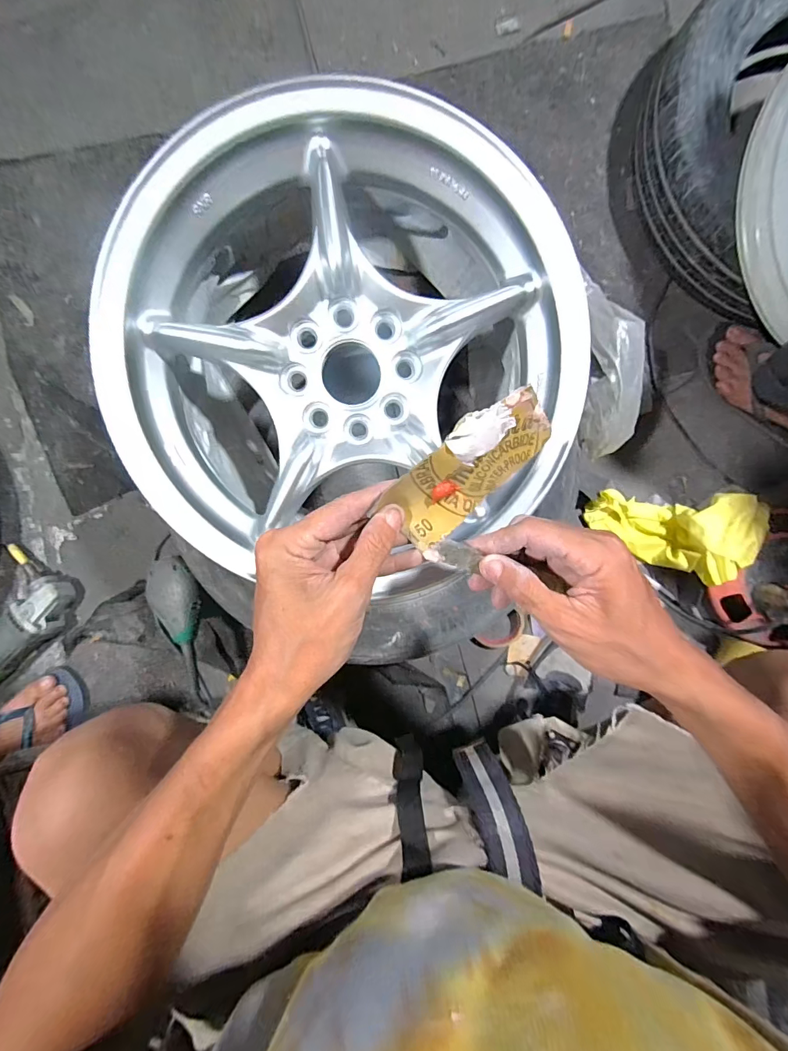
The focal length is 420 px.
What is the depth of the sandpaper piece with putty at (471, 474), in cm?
25.5
